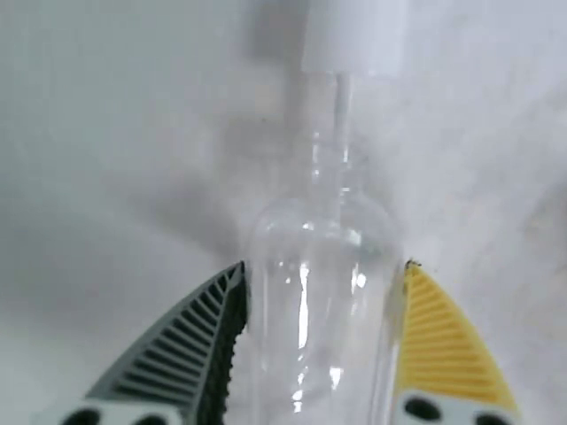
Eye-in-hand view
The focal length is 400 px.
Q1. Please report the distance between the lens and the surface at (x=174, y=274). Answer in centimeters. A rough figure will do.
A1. About 12 centimeters.

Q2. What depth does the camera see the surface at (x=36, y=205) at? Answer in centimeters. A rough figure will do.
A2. About 11 centimeters.

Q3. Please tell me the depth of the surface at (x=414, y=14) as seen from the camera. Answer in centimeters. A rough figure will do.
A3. About 9 centimeters.

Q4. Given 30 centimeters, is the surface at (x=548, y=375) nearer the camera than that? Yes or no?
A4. Yes.

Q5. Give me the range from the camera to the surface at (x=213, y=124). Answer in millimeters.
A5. About 102 millimeters.

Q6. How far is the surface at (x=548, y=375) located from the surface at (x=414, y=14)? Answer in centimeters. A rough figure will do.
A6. About 14 centimeters.

